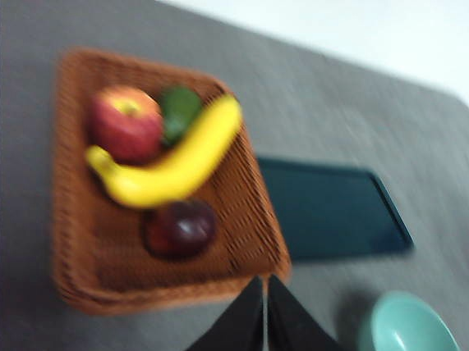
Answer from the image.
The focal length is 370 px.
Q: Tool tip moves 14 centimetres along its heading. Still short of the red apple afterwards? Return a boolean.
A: true
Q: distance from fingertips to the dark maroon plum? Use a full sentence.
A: Distance from the claw tips to the dark maroon plum is estimated at 20.3 centimetres.
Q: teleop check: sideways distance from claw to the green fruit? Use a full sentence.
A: The lateral shift required before the jaws line up with the green fruit is 9.3 centimetres left.
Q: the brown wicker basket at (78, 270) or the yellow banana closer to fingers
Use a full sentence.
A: For the brown wicker basket versus the yellow banana, the item nearer the tool tip is the brown wicker basket.
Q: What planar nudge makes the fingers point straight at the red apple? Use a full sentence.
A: Depth aside, aligning with the red apple needs a move of 12.9 centimetres left and 1.5 centimetres up.
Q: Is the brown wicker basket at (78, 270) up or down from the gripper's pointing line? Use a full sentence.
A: To aim directly at the brown wicker basket at (78, 270), the end effector must shift, in its own frame, down.
